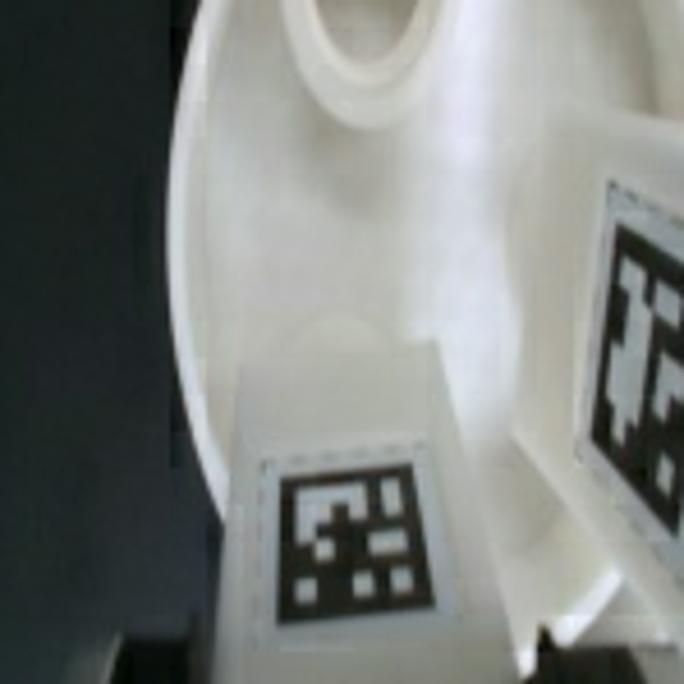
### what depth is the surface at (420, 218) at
It's roughly 15.4 centimeters from the lens.

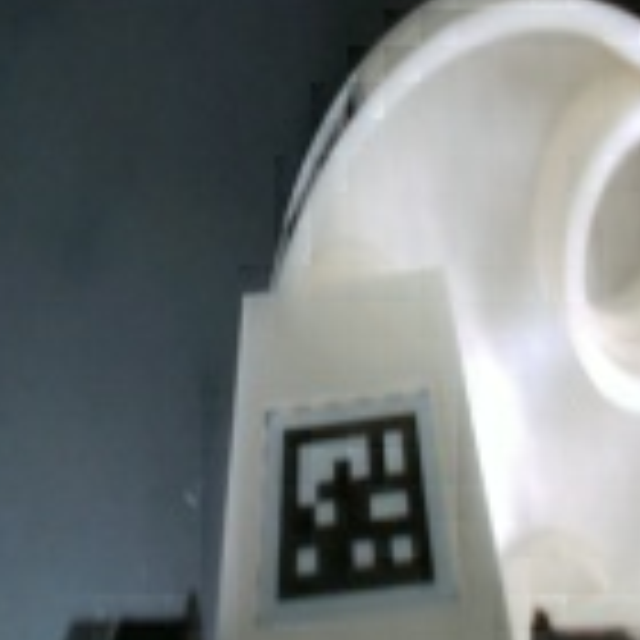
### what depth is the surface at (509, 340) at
It's roughly 15.5 centimeters from the lens.

